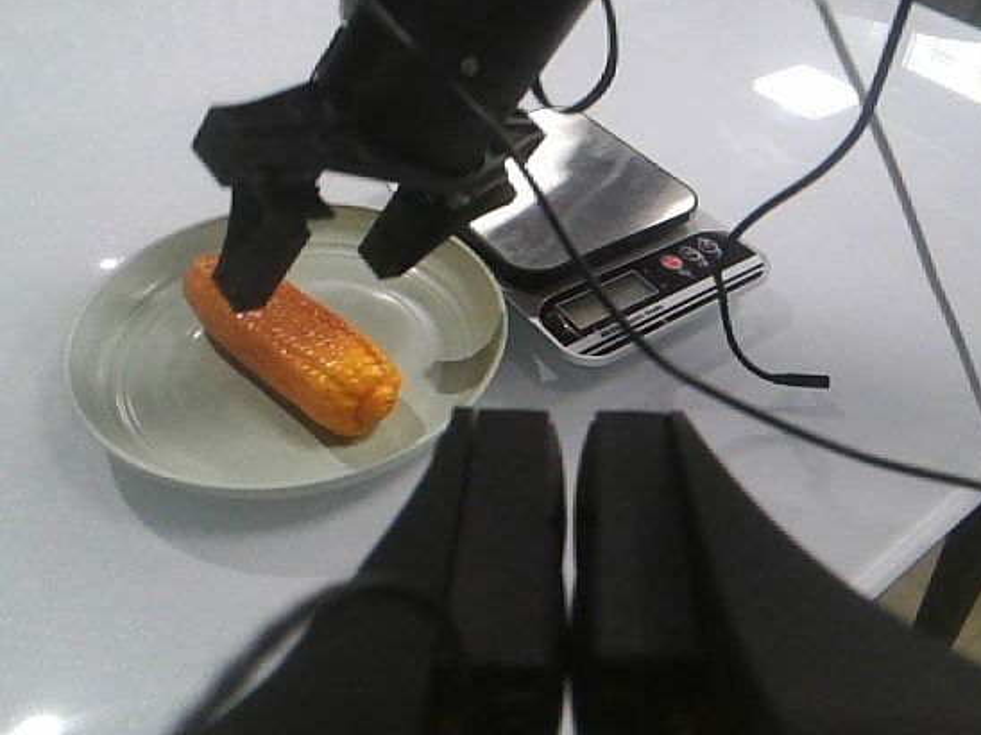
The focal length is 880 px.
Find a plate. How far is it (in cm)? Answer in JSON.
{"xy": [156, 394], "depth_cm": 40.3}
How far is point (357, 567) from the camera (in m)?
0.34
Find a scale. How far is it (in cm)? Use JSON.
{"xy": [654, 251], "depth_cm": 49.3}
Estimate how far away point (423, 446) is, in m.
0.38
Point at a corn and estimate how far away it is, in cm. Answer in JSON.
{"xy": [296, 346], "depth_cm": 38.4}
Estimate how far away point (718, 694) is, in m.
0.07
